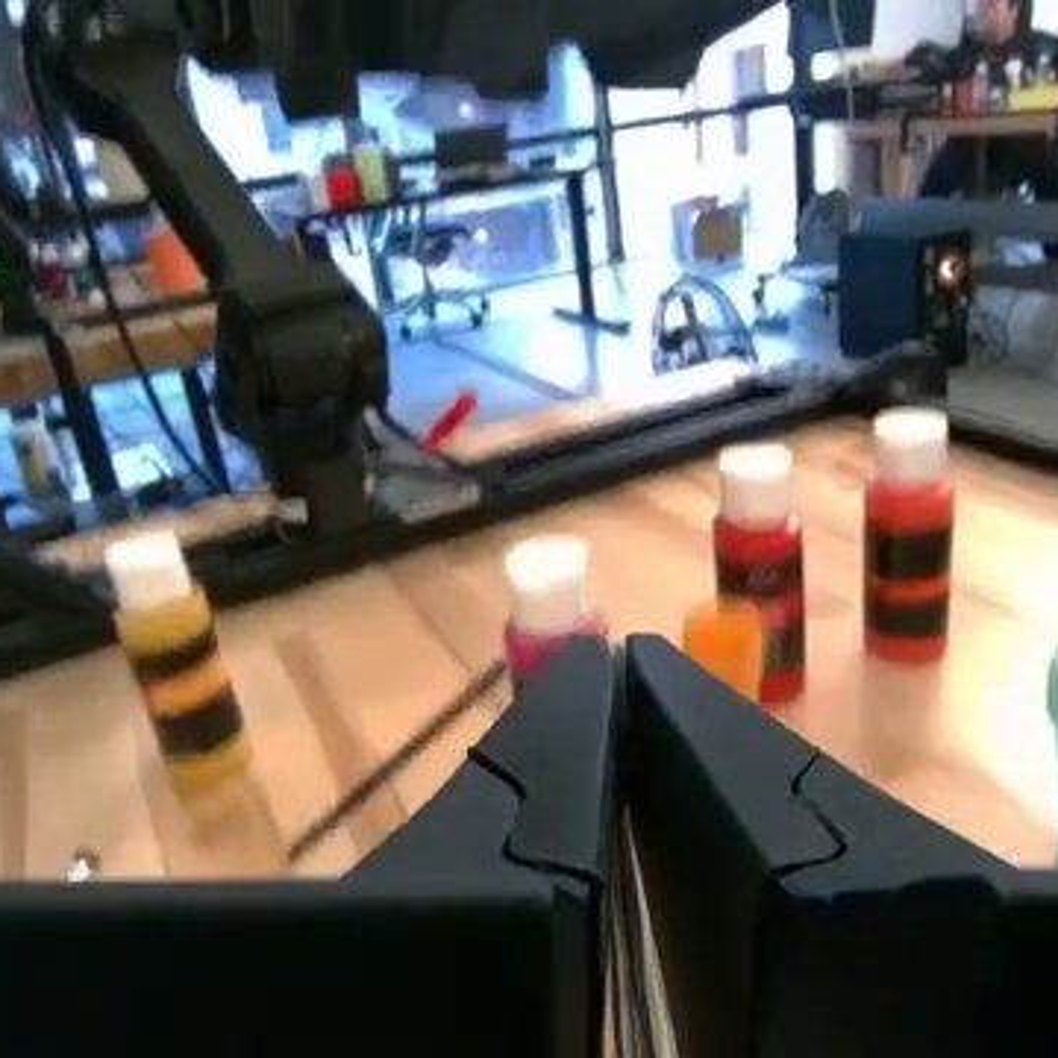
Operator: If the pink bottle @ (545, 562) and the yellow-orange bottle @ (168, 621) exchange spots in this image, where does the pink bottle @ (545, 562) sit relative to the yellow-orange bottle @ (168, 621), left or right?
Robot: Left
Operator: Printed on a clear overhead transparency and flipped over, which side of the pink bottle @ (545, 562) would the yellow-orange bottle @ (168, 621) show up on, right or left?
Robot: Right
